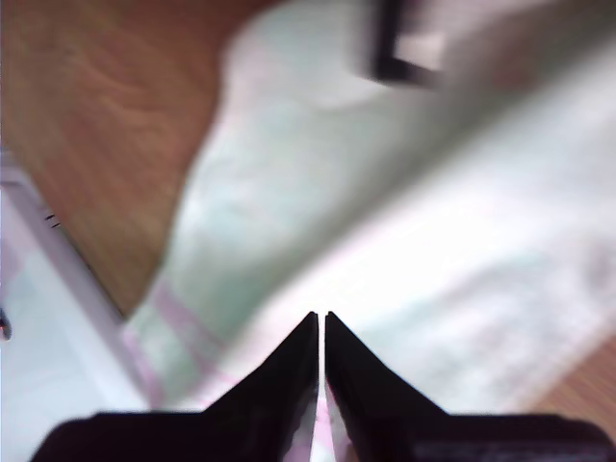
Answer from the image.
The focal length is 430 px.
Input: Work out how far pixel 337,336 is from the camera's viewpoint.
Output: 11.0 centimetres
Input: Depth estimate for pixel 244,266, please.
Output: 23.2 centimetres
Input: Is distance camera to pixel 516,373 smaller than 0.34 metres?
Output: yep
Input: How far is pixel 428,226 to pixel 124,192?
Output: 19.8 centimetres
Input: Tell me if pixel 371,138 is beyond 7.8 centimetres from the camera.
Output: yep
